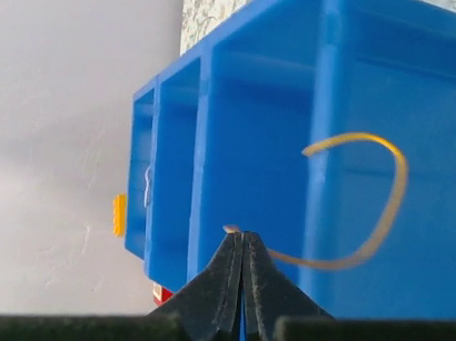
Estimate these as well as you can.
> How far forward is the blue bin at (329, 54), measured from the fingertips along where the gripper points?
Roughly 60 mm.
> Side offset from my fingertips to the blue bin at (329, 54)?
Right 32 mm.
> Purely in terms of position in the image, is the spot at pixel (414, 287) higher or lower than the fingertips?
Lower.
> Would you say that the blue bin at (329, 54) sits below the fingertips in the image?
No.
